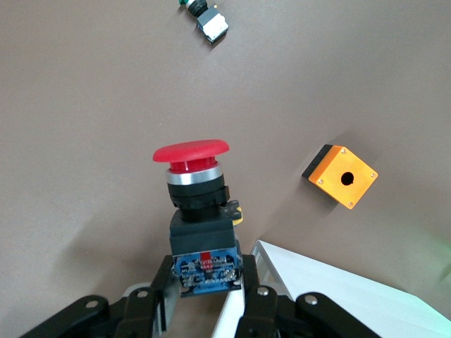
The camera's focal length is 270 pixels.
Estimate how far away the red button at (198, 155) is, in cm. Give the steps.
Actual span: about 3.5 cm
Edges: (155, 161), (224, 152)
Apparent span = sqrt((224 - 155)^2 + (161 - 152)^2) = 70 px
Depth = focal length * actual span / apparent span = 270 * 3.5 / 70 = 13.5 cm
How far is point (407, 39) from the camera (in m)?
0.46
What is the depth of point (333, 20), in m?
0.44
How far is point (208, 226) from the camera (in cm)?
13.7
